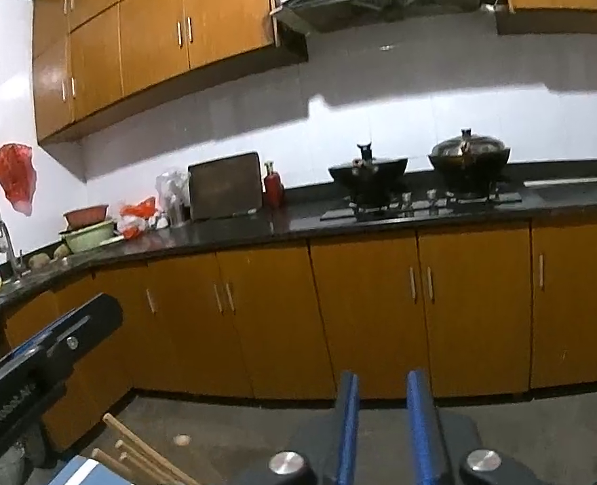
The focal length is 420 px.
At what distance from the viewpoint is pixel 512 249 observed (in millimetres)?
1233

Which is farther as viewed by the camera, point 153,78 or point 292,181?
point 292,181

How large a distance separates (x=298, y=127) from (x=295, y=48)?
0.40 m

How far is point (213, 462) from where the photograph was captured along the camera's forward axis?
142.8cm

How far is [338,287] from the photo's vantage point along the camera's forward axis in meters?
1.47

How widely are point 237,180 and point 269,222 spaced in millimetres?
454

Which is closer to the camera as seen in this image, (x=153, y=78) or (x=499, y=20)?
(x=499, y=20)

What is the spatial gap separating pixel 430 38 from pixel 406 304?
120.5 cm

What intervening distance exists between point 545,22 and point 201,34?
143.9cm

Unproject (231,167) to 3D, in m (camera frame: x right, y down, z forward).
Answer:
(-0.347, -0.382, 2.092)

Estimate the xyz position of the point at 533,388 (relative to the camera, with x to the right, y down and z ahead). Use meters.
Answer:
(0.870, 0.547, 1.317)

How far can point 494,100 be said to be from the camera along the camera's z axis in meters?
1.63

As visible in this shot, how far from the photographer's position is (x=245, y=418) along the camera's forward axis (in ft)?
5.58

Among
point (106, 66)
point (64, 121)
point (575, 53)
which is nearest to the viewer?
point (575, 53)

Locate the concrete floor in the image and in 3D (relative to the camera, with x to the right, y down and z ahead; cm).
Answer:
(588, 436), at (95.7, 65.3, 104.2)

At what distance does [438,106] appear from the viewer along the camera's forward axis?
1.73 m

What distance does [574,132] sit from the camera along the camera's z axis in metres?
1.53

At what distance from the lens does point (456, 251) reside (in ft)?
4.27
